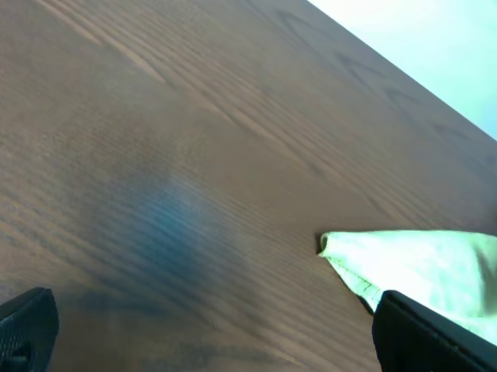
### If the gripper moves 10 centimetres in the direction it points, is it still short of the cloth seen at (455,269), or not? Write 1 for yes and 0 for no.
1

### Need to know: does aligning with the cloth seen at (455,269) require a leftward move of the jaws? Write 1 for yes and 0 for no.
0

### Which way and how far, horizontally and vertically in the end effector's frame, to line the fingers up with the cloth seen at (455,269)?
right 25.7 centimetres, down 16.6 centimetres

